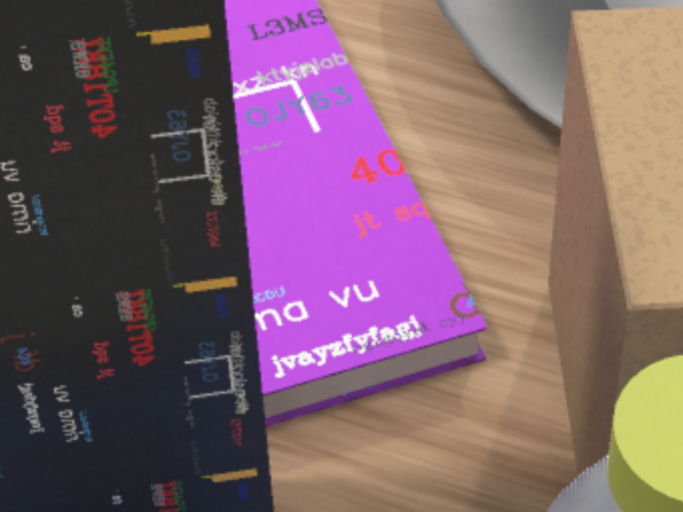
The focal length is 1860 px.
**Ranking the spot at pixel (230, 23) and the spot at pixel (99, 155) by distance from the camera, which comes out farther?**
spot at pixel (230, 23)

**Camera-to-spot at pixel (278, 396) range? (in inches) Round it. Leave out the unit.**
18

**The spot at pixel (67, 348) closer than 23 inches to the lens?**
Yep

